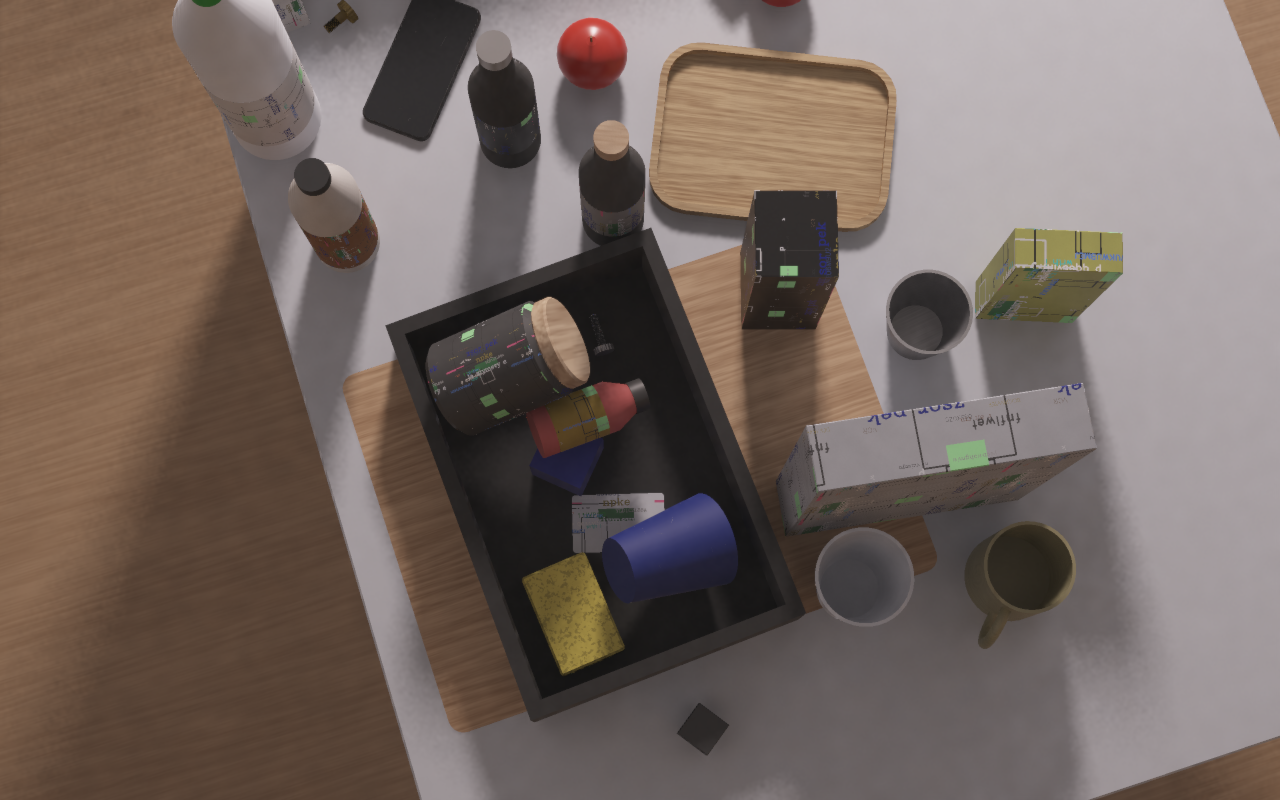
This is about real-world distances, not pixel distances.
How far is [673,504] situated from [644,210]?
0.947ft

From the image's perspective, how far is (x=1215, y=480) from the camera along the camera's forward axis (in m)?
1.682

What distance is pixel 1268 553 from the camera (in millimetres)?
1669

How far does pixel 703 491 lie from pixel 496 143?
1.242 feet

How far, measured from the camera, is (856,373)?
5.574ft

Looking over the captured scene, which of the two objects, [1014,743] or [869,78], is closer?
[1014,743]

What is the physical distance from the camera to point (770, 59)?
1753 mm

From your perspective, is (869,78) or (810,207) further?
(869,78)

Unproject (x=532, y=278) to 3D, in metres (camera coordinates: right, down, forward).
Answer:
(-0.099, -0.111, 1.638)

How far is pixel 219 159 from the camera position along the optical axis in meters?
2.488

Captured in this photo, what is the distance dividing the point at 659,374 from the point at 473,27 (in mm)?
392

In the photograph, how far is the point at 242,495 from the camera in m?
2.396

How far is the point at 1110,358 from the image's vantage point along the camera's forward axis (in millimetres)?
1704

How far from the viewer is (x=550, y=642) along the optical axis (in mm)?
1616

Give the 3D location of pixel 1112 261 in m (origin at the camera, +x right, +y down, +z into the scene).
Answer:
(0.406, -0.119, 1.536)

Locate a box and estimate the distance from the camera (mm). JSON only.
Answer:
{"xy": [932, 459], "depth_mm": 1392}

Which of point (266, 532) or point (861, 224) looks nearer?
point (861, 224)

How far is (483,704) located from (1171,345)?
0.734 m
